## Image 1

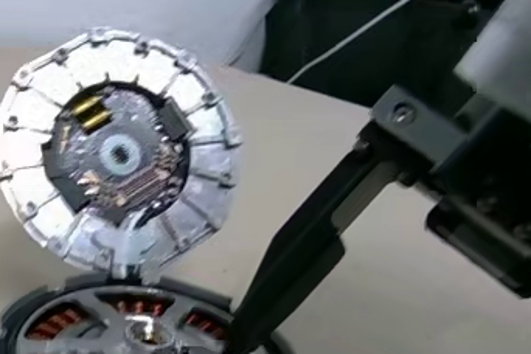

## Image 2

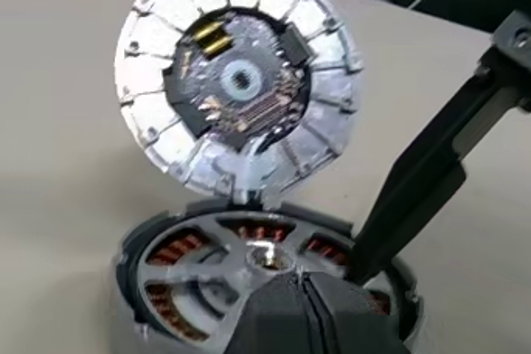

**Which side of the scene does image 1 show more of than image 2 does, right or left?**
right

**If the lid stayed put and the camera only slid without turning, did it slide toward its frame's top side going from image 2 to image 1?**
yes

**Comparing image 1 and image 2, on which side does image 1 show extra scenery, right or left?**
right

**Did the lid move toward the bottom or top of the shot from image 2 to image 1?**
bottom

